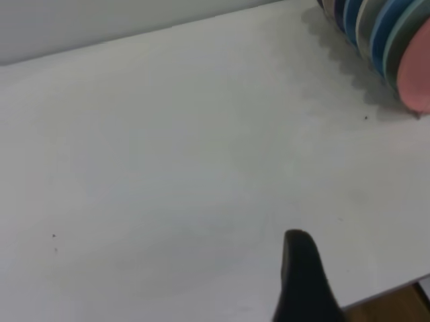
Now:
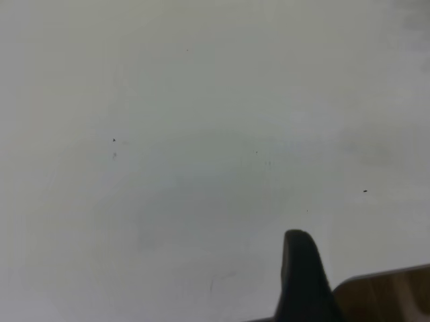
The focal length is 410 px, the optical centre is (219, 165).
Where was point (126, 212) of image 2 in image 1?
[68, 307]
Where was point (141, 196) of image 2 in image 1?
[81, 288]
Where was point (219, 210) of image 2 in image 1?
[158, 289]
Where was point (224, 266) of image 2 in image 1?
out of view
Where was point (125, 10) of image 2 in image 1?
[52, 113]
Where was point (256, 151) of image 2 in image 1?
[186, 226]
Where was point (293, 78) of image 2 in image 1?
[212, 155]
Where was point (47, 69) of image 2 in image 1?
out of view
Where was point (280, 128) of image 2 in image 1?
[205, 201]
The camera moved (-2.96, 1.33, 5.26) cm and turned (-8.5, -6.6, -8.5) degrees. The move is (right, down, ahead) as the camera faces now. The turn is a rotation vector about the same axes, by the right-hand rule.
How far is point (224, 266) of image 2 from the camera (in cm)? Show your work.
Same point in image 1: out of view, so can't triangulate
Estimated depth ≈ 42.4 cm
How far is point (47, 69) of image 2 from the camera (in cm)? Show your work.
Same point in image 1: out of view, so can't triangulate
Estimated depth ≈ 54.8 cm
